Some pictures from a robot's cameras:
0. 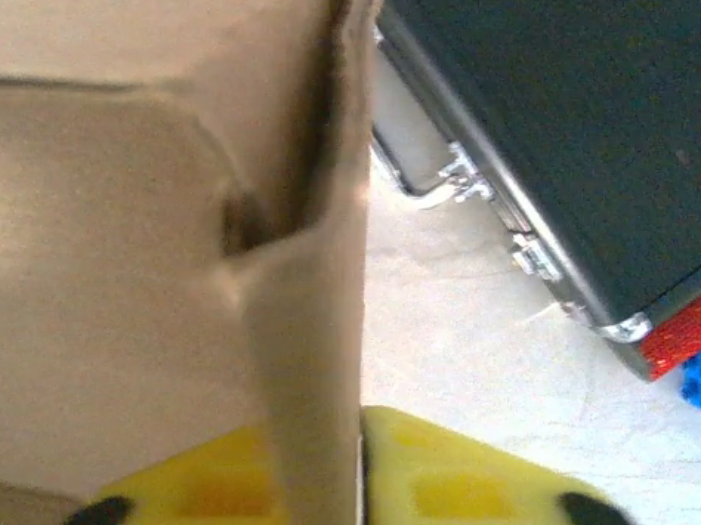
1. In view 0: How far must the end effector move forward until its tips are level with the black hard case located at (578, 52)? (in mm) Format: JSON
{"result_mm": 187}
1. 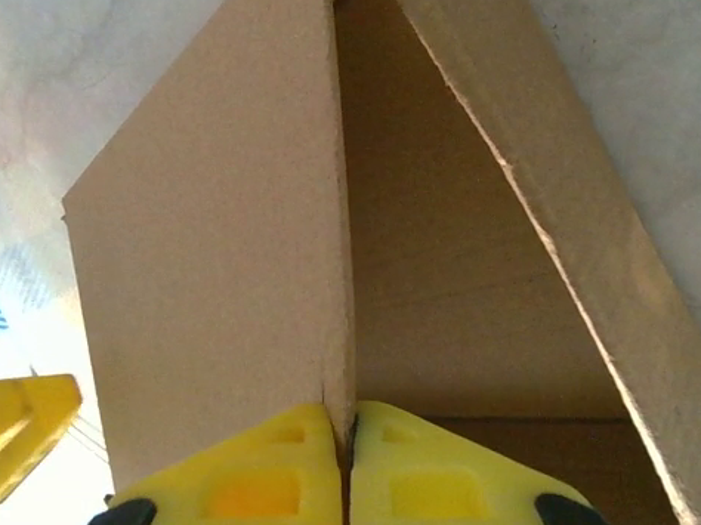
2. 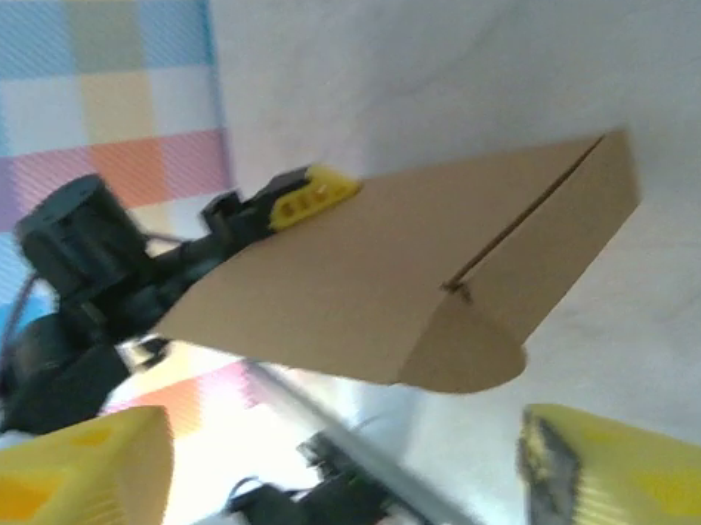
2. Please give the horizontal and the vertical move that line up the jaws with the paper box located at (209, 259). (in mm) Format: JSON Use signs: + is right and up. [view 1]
{"right_mm": -32, "up_mm": 1}
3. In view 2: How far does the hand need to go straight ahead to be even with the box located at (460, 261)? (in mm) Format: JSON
{"result_mm": 122}
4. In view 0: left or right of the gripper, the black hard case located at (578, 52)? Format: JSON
{"result": "right"}
